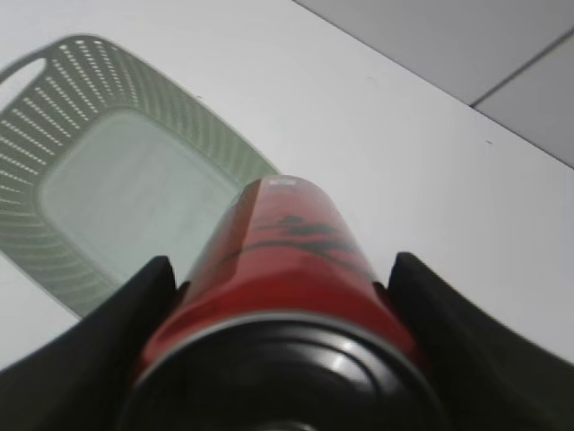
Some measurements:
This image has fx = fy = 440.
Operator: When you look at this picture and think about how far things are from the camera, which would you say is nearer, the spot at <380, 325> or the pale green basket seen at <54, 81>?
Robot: the spot at <380, 325>
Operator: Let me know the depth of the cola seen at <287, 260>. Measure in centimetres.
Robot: around 9cm
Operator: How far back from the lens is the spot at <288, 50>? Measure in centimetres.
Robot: around 40cm
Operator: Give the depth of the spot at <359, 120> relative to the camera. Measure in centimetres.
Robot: around 40cm
